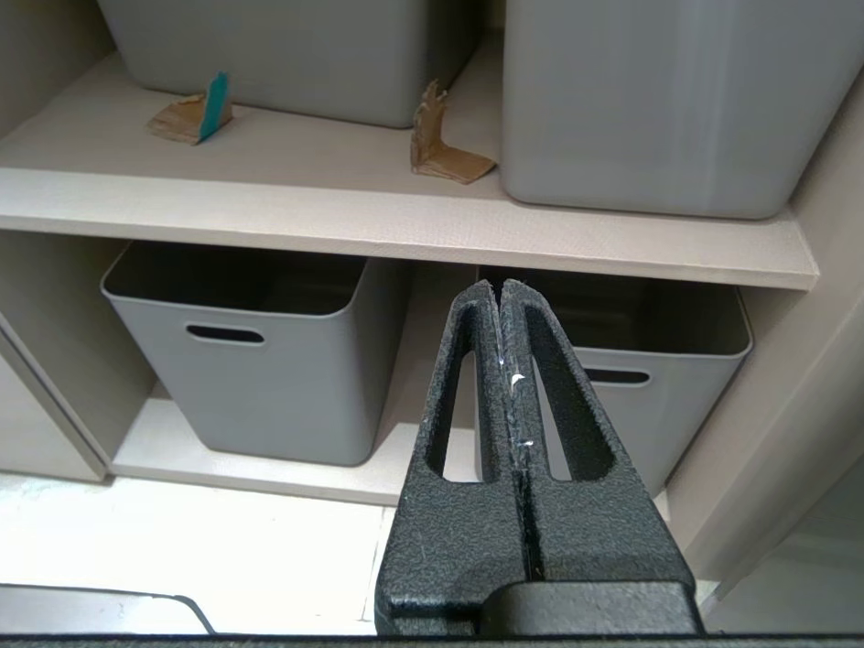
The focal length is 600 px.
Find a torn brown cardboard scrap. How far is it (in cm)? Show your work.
Position in the image: (444, 161)
Opposite edges: (415, 111), (465, 183)
Size in the image = sqrt((465 - 415)^2 + (183 - 111)^2) = 88 px
Physical size ≈ 7.3 cm
Distance = focal length * physical size / size in the image = 600 * 7.3 / 88 = 49.8 cm
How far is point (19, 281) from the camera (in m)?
0.588
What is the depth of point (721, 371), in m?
0.540
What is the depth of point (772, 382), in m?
0.505
